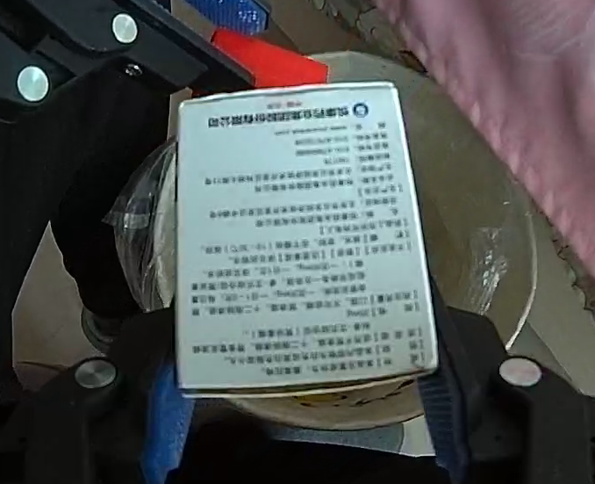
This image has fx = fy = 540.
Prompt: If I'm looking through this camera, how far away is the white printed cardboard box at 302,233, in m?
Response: The depth is 0.093 m.

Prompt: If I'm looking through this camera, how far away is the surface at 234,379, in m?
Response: The depth is 0.086 m.

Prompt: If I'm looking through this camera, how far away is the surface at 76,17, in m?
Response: The depth is 0.100 m.

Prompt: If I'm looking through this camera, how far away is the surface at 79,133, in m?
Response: The depth is 0.307 m.

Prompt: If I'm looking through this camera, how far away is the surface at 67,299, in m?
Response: The depth is 0.650 m.

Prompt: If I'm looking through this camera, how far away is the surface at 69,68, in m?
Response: The depth is 0.104 m.

